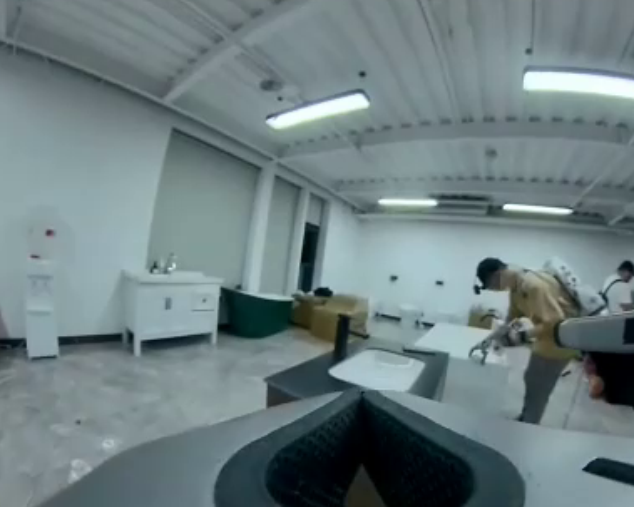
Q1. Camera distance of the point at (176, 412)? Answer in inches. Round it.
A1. Its depth is about 60 in.

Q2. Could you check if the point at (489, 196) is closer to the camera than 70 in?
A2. no

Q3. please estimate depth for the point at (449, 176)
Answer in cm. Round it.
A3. 384 cm or so.

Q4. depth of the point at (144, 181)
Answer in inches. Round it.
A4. Somewhere near 105 in.

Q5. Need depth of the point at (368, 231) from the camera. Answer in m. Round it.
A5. Maybe 5.96 m.

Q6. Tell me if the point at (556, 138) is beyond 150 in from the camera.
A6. no

